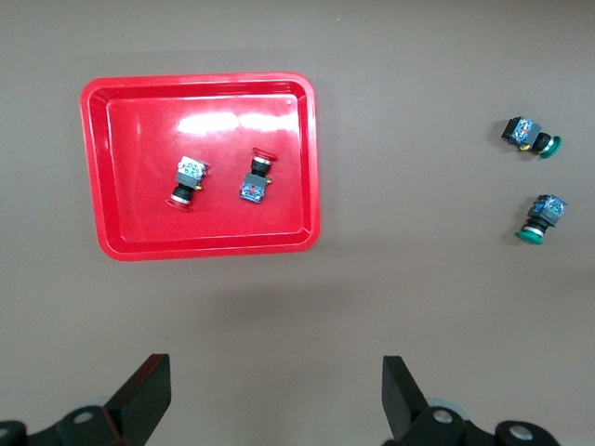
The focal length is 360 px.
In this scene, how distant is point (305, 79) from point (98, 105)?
0.30m

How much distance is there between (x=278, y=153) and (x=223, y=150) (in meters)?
0.08

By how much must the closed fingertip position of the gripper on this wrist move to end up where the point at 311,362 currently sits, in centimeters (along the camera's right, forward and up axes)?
(3.0, 45.2, -17.1)

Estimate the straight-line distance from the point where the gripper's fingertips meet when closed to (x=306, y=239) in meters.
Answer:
0.39

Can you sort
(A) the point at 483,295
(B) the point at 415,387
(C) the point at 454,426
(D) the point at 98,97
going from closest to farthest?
(C) the point at 454,426 → (B) the point at 415,387 → (D) the point at 98,97 → (A) the point at 483,295

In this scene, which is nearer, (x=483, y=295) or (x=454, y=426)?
(x=454, y=426)

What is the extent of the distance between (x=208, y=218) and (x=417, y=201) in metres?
0.34

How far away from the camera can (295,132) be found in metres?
0.55

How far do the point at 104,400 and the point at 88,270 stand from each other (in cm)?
22.5

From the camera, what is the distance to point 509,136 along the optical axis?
558mm

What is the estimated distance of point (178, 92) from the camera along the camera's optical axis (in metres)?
0.52

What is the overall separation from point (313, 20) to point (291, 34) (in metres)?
0.04

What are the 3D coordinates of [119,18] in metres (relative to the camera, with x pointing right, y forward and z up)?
(-0.259, 0.511, 0.299)

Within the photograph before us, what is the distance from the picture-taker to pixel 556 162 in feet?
1.93

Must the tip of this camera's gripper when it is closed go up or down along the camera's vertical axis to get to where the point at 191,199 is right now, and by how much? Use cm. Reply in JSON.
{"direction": "up", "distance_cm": 10.5}

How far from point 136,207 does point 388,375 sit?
51.2cm

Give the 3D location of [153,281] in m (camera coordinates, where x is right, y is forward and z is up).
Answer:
(-0.235, 0.576, -0.087)

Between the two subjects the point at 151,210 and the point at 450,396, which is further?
the point at 450,396

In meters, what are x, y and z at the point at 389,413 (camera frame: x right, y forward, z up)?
(0.035, 0.139, -0.073)

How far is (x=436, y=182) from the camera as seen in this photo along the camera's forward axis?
580 millimetres

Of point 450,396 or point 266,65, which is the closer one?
point 266,65

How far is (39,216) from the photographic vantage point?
54.8 cm

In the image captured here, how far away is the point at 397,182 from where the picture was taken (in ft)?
1.89

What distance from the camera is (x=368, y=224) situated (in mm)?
584

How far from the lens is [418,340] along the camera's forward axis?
2.043 ft

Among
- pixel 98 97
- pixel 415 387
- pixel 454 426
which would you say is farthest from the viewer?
pixel 98 97

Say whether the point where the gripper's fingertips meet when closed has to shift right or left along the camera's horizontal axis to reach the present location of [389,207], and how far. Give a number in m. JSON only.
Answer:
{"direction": "right", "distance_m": 0.153}
